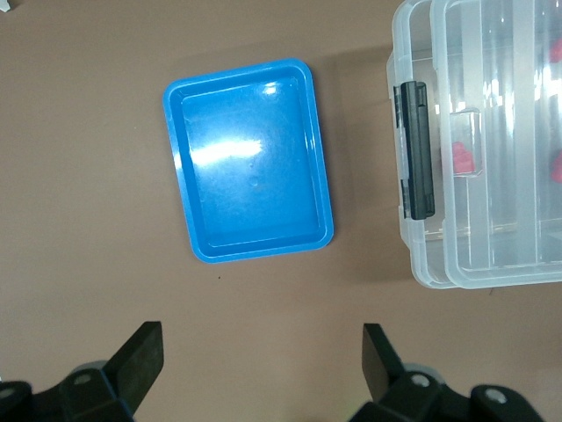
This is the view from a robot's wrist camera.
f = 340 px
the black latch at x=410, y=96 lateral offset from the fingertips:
Right 17 centimeters
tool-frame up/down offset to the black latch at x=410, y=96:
Up 19 centimeters
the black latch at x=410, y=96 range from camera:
43 centimeters
